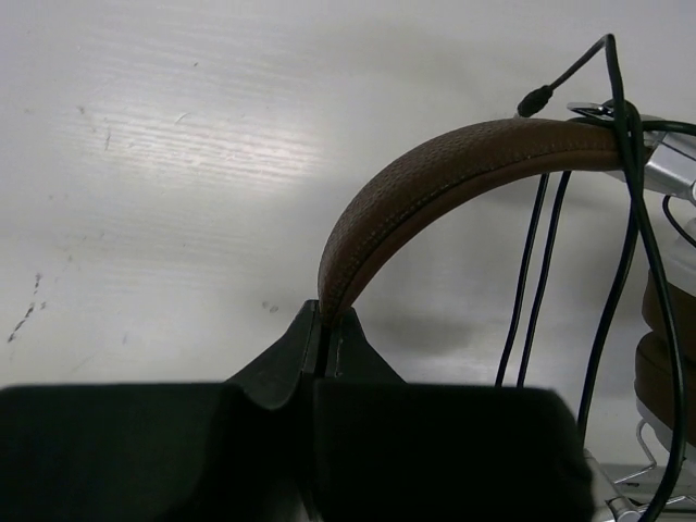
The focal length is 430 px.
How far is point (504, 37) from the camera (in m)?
0.22
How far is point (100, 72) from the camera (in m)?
0.20
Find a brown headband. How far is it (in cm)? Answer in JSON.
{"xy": [468, 162], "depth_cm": 10.6}
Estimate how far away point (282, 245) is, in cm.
22.5
